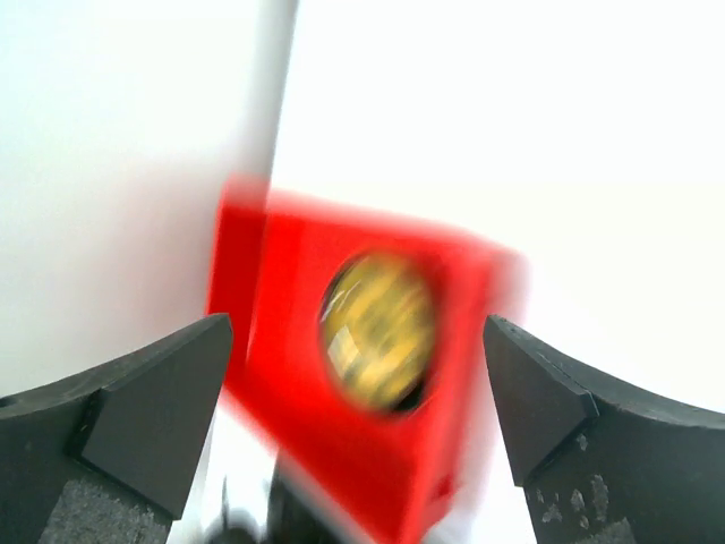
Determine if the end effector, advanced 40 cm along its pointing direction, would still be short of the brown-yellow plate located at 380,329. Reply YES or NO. NO
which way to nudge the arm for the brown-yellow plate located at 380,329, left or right Right, judging by the image.
